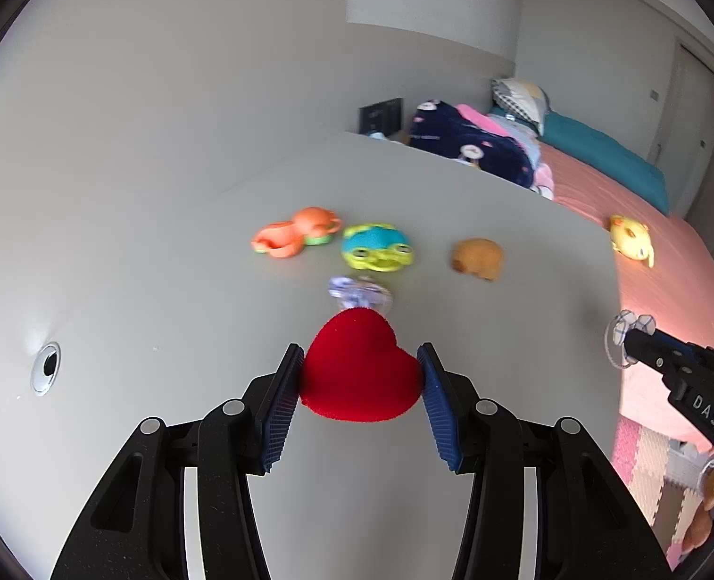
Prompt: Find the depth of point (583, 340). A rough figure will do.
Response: Somewhere near 20 cm.

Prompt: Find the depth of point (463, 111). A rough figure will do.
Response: Somewhere near 56 cm.

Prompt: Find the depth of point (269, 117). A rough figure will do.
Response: Somewhere near 34 cm.

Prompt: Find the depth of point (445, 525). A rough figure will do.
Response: Somewhere near 12 cm.

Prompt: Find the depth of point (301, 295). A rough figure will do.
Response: Somewhere near 23 cm.

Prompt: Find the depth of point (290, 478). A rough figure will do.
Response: Somewhere near 14 cm.

